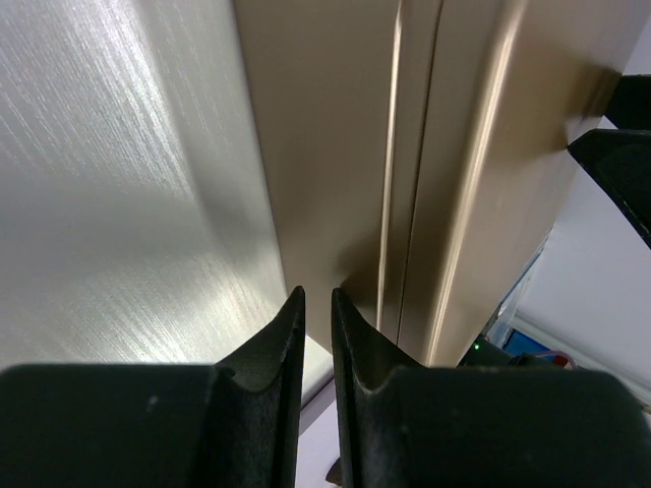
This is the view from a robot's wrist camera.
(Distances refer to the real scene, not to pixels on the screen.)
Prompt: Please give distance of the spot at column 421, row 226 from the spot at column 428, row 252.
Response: Approximately 0.9 cm

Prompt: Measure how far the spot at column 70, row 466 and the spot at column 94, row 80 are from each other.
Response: Approximately 8.6 cm

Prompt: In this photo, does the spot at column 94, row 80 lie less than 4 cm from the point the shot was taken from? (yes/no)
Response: No

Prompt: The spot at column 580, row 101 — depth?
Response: Approximately 15.5 cm

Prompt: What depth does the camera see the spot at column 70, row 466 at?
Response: Approximately 2.9 cm

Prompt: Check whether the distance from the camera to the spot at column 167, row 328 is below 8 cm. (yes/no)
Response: No

